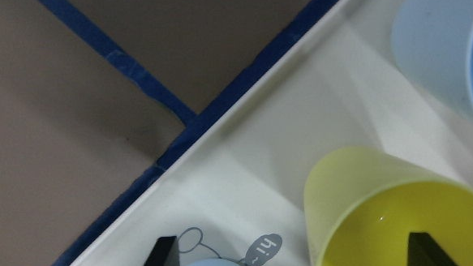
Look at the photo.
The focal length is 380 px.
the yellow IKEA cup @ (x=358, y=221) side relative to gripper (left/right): right
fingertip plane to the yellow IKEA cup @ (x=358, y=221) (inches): 2.0
